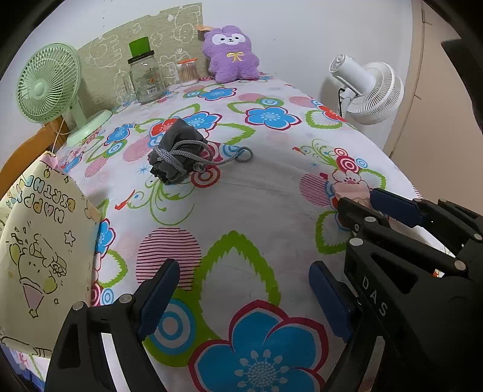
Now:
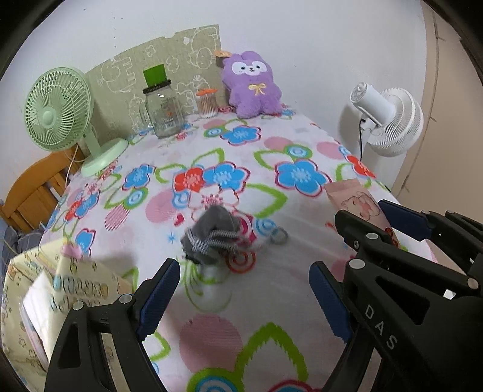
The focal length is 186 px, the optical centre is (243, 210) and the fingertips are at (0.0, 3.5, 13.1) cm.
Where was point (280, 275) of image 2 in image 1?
[245, 187]
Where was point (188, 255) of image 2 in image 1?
[154, 168]
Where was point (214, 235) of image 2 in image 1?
[179, 144]
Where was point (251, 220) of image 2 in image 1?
[218, 146]
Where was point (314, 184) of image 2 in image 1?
[282, 122]
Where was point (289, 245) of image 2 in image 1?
[254, 162]
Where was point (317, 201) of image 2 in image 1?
[285, 133]
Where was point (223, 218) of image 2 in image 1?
[188, 128]
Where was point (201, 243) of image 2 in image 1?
[166, 152]
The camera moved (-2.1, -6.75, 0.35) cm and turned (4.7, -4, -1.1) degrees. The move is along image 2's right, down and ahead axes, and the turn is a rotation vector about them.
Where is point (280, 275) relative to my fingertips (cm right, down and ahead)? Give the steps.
Match in image 1: (245, 187)
Lens distortion: small
With the camera's turn undone = (245, 187) rotated by (-4.7, 4, 1.1) degrees = (258, 202)
Shift in y = 202 - 275 = -73 px
Pixels from centre = 202 - 210 = -8 px
Depth = (focal length × move down - pixels from centre × move ahead) / shift = (186 × (-6.75) - (-8) × 0.35) / (-73) = (-1255.5 - (-2.8)) / (-73) = -1252.7 / (-73) = 17.2 cm
Right of the camera ≈ 3.7 cm
Down from the camera ≈ 6.3 cm
Offset = (right, down, depth) - fingertips = (3.7, 6.3, 17.2) - (0.0, 3.5, 13.1) = (3.7, 2.8, 4.1) cm
Would the fingertips close on that exact spot? no
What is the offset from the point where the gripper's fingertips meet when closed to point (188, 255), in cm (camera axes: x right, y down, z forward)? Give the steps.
Match in image 1: (154, 168)
Lens distortion: too large to triangulate
Estimated depth ≈ 15.7 cm
Right of the camera ≈ -4.8 cm
Down from the camera ≈ 4.0 cm
Offset = (right, down, depth) - fingertips = (-4.8, 4.0, 15.7) - (0.0, 3.5, 13.1) = (-4.8, 0.5, 2.6) cm
Would the fingertips close on that exact spot? no
